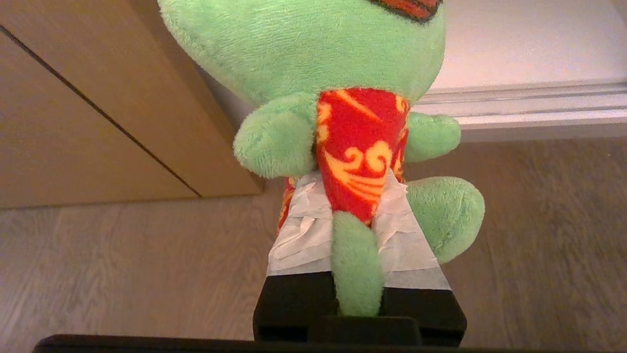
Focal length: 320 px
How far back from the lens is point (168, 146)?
Maybe 21.6 inches.

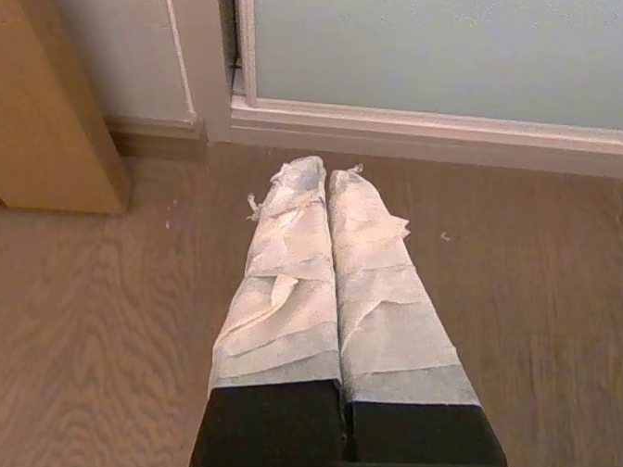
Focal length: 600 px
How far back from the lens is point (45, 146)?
Maybe 22.4 inches.

